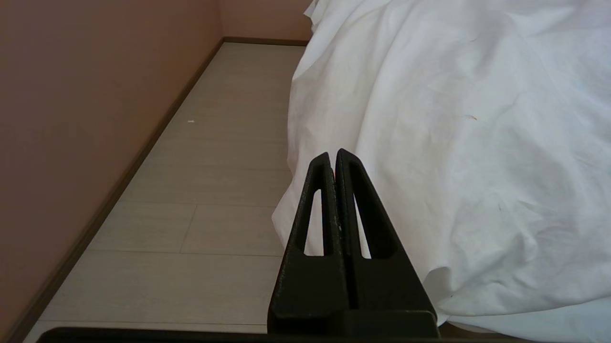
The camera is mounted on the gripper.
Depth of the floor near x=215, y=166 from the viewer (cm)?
Approximately 127.2 cm.

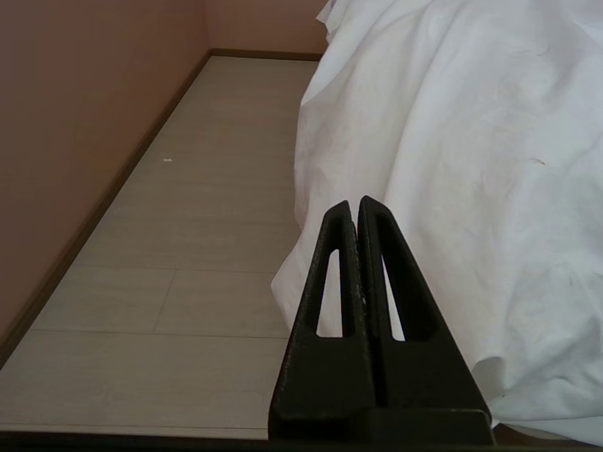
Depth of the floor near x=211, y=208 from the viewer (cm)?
Approximately 133.8 cm.

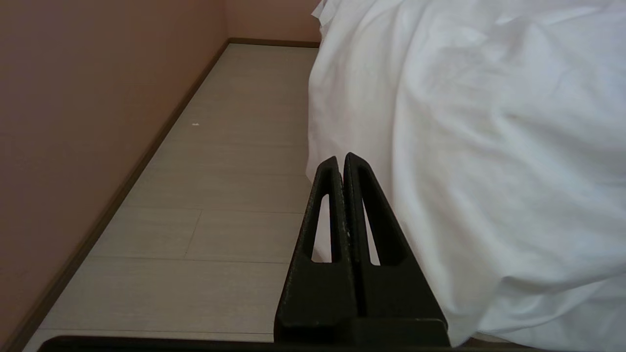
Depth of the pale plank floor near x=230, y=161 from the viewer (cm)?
Approximately 132.1 cm.

